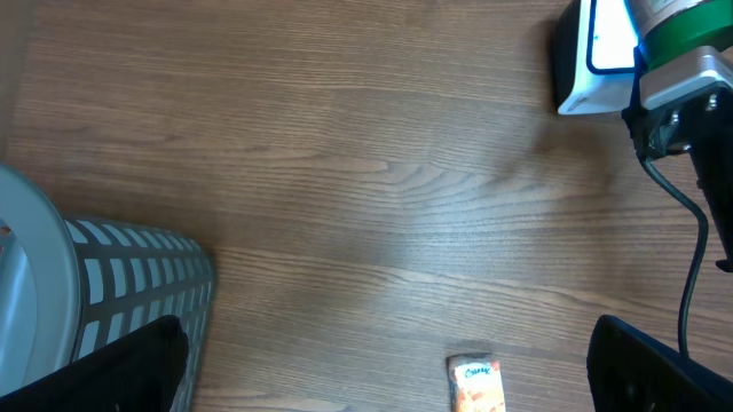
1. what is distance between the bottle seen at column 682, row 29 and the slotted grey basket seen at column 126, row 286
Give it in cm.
It comes to 45.3cm.
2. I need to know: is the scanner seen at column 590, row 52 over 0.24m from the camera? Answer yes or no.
Yes
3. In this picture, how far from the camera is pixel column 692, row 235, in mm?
About 431mm from the camera.
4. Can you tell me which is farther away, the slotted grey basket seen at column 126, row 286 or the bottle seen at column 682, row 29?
The bottle is the more distant one.
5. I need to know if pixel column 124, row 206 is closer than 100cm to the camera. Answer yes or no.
Yes
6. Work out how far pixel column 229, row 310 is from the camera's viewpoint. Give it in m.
Maybe 0.438m.
